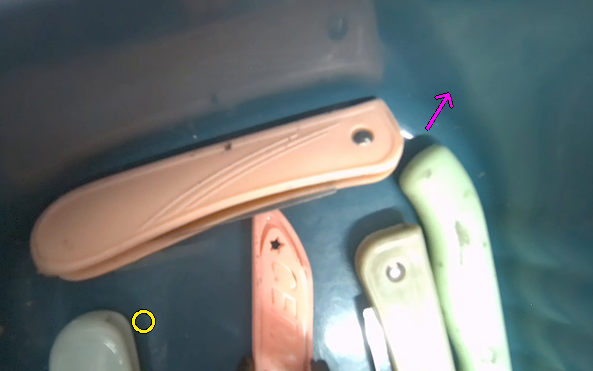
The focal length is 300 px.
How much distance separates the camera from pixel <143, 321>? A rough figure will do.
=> ~85 millimetres
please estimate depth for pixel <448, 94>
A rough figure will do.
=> ~85 millimetres
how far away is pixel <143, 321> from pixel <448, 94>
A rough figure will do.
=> ~106 millimetres
